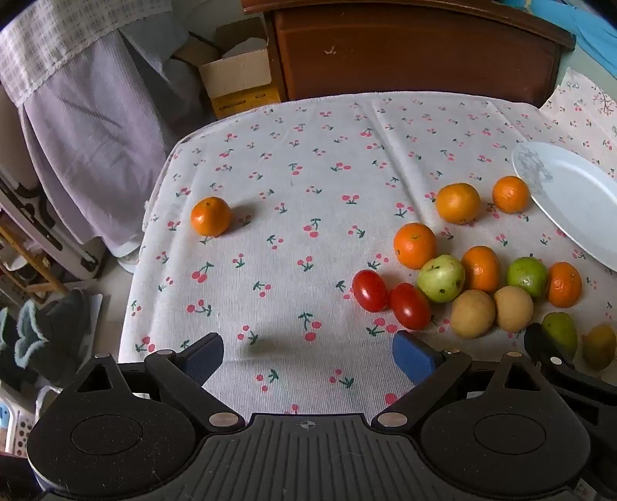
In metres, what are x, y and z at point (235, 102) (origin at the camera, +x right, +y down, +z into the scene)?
(-0.140, -0.310, 0.469)

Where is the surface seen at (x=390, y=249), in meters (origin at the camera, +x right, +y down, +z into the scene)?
(0.057, -0.012, 0.197)

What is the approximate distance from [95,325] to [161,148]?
0.47 m

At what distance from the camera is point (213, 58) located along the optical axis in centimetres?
49.2

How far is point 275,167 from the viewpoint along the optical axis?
268 millimetres

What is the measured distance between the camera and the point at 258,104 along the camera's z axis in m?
0.48

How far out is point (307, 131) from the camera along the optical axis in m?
0.30

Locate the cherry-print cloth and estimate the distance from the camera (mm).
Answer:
(309, 174), 255 mm

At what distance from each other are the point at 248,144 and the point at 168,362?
27.2 centimetres

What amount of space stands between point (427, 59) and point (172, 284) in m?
0.40

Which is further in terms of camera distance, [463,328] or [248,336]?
[248,336]

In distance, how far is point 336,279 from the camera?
0.617ft

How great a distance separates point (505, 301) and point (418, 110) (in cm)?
27.5

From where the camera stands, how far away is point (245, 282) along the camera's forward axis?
194 millimetres

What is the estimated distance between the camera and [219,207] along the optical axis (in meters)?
0.21

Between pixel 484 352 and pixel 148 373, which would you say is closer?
pixel 148 373

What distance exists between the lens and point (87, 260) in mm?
628

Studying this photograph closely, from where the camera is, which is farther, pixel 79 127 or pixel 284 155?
pixel 79 127
